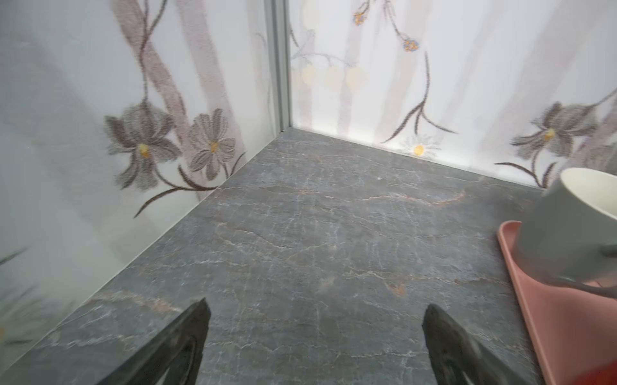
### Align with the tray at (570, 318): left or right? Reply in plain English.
My answer: right.

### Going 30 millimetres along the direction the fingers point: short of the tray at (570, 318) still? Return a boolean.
True

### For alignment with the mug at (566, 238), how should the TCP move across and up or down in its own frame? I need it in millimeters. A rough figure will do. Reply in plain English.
The gripper should go 228 millimetres to the right and 36 millimetres down.

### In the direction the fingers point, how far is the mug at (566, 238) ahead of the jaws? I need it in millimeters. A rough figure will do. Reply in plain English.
91 millimetres.

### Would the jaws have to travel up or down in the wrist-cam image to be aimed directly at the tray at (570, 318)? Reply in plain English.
Direction: down.

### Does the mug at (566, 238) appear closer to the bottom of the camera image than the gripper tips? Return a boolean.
False.

